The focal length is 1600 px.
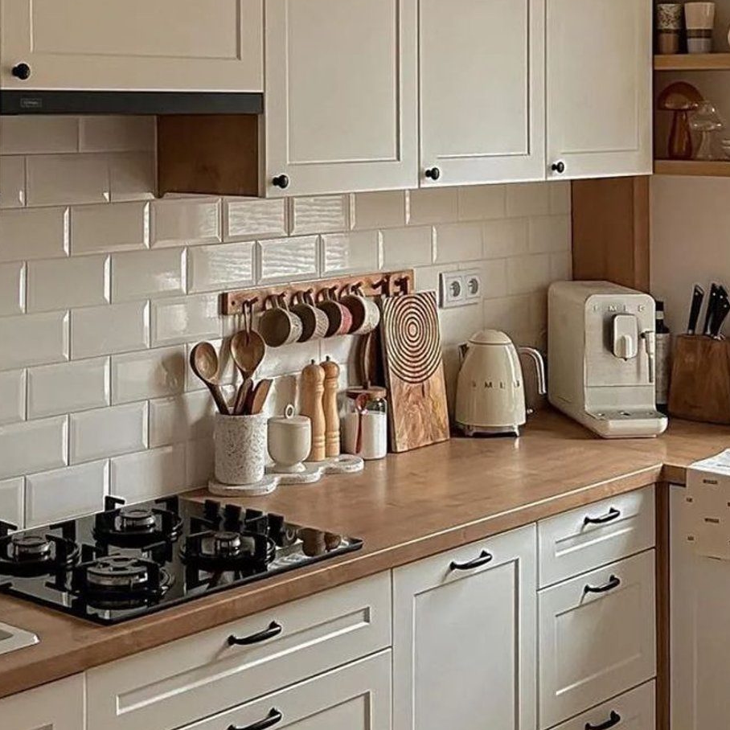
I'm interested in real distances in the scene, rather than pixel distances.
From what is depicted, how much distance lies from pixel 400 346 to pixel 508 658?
0.82 metres

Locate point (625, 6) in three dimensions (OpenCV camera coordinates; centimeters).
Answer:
(61, -84, 378)

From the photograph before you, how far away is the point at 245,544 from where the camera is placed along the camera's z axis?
2.73 metres

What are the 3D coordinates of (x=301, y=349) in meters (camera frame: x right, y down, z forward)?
(-0.14, -0.03, 3.46)

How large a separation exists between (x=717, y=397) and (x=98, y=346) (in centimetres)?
165

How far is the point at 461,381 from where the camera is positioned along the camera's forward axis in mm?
3757

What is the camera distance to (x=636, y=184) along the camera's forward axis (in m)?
4.10

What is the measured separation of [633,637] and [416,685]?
765 mm

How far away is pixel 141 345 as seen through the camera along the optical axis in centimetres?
312

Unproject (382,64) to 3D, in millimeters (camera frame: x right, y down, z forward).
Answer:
(34, -582, 3126)

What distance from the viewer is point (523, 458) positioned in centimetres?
355

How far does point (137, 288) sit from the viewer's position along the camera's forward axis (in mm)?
3092

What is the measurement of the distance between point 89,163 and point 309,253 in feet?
2.11

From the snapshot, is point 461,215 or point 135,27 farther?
point 461,215

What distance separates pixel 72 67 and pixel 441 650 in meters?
1.26

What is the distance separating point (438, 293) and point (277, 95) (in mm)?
1019

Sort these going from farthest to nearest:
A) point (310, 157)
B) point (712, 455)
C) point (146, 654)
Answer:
point (712, 455)
point (310, 157)
point (146, 654)

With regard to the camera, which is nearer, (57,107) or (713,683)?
(57,107)

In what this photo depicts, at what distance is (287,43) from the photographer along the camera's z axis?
2.91m

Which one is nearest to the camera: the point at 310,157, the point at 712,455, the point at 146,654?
the point at 146,654

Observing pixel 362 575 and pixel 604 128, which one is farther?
pixel 604 128

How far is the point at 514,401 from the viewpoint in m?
3.74

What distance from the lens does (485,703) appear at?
10.2 feet
